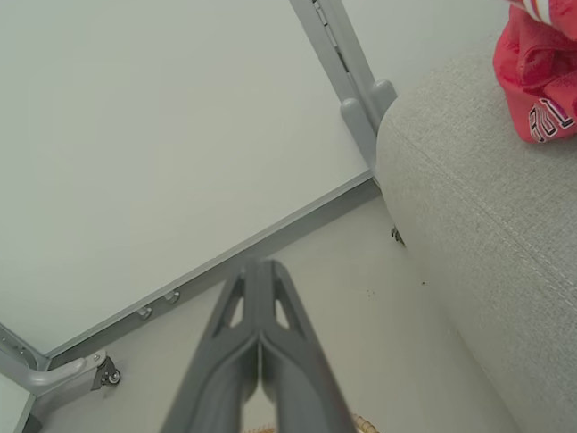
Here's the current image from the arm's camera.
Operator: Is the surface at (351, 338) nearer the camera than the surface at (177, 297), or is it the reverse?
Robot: the surface at (351, 338)
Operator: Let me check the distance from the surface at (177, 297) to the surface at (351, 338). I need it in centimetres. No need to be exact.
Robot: 52 cm
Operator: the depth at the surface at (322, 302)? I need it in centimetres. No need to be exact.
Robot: 82 cm
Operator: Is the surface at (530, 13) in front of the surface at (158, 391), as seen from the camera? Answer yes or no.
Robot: yes
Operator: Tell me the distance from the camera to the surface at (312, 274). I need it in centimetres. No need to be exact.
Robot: 89 cm
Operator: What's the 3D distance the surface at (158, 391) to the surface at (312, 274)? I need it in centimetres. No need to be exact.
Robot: 40 cm
